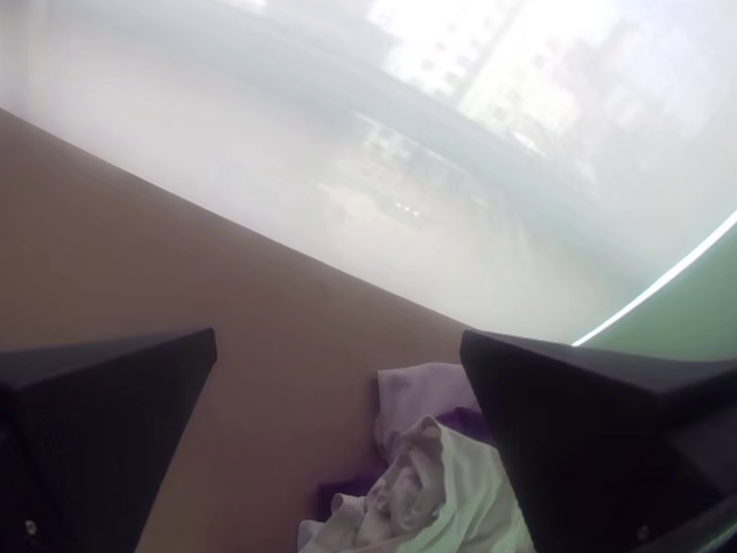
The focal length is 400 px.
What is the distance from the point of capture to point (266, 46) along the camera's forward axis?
1.539 feet

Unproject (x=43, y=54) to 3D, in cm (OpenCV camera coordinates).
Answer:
(-60.9, -40.4, 47.6)

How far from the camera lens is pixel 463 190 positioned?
1.974ft

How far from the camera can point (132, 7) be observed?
16.70 inches

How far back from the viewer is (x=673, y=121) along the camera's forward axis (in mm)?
439

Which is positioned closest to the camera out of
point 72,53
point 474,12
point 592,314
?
point 474,12

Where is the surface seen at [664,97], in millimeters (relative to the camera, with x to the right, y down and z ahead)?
(434, -241, 417)

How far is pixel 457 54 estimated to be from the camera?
1.466 ft

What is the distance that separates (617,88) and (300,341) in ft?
1.793

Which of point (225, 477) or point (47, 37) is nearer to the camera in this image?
point (225, 477)

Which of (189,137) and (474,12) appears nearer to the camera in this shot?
(474,12)

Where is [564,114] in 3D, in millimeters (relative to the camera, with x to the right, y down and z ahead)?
(279, -218, 479)

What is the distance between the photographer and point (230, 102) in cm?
54.0

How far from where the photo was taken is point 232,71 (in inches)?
19.74

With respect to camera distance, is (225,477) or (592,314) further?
(592,314)

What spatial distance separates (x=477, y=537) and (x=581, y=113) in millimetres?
528

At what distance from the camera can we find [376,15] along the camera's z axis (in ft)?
1.392

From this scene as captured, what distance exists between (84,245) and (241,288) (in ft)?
0.701

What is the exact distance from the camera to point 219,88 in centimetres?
52.2

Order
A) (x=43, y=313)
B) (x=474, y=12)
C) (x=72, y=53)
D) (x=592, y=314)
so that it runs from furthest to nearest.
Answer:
(x=592, y=314) → (x=72, y=53) → (x=474, y=12) → (x=43, y=313)

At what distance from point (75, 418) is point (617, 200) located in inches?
27.62

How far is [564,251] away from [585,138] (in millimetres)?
225

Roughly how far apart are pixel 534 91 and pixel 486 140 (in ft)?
0.336
